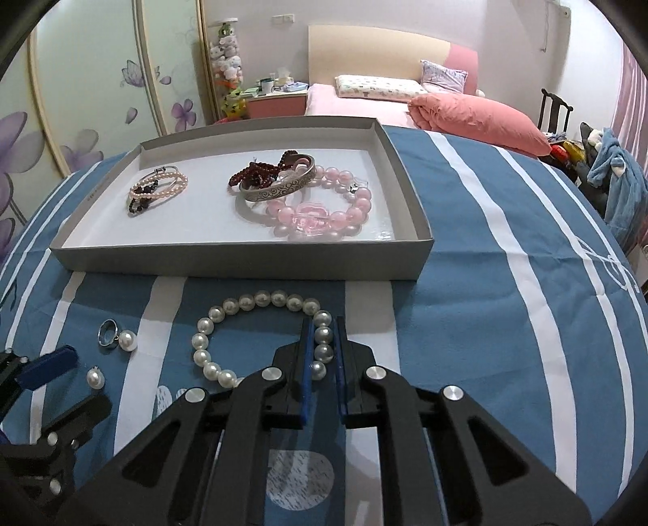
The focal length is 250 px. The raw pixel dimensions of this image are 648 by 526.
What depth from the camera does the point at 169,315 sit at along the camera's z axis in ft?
0.42

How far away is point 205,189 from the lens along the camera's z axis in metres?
0.21

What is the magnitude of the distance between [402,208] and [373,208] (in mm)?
26

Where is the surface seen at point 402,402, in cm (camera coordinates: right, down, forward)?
(2.3, 4.1, 6.2)

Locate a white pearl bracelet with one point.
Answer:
[227, 324]

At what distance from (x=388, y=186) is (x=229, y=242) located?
13.9 centimetres

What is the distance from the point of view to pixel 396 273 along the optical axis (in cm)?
13.8

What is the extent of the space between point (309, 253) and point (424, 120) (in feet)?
4.17

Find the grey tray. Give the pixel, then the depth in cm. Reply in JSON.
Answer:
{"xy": [244, 258], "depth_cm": 12.8}

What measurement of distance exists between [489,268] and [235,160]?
0.26 metres

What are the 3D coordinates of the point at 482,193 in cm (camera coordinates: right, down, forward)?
(16.3, -7.2, 21.3)

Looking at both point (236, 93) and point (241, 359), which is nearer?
point (241, 359)

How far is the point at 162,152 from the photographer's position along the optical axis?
25.9 cm

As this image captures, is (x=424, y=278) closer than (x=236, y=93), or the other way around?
(x=424, y=278)

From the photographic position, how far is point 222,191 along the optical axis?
0.677 feet

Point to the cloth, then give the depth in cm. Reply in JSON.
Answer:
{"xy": [506, 324], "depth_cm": 12.3}

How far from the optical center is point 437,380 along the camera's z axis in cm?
10.7

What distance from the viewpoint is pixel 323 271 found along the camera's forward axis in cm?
13.5

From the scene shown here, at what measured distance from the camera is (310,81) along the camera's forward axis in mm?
1615

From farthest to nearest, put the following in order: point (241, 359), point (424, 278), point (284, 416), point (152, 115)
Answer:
point (152, 115), point (424, 278), point (241, 359), point (284, 416)
